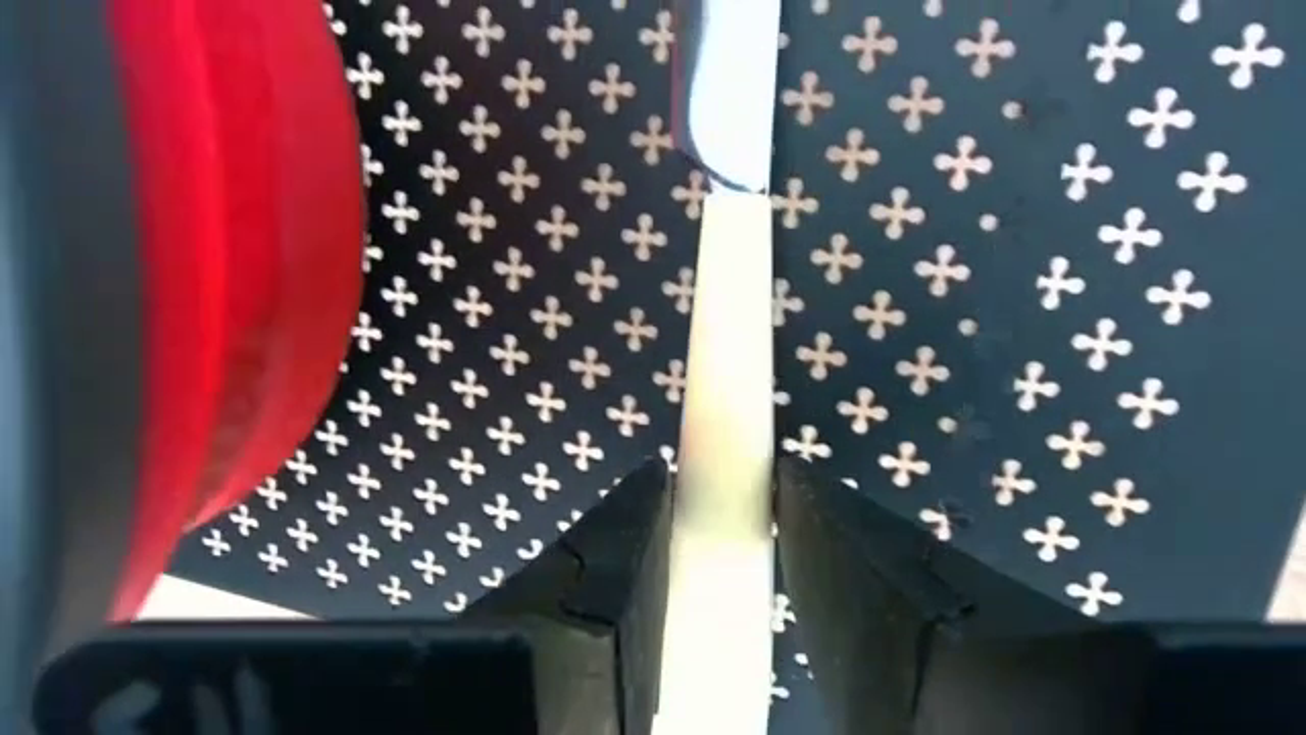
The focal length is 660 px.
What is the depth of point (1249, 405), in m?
0.095
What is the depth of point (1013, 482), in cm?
10.6
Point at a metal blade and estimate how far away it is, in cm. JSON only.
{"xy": [741, 54], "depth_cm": 10.0}
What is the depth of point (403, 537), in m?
0.140
